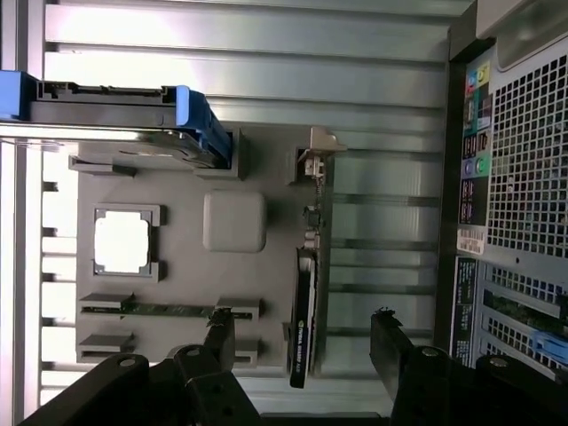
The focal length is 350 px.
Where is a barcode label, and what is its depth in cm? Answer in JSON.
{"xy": [470, 237], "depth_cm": 27.4}
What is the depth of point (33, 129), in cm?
15.1
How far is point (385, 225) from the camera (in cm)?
30.8
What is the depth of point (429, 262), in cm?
30.9
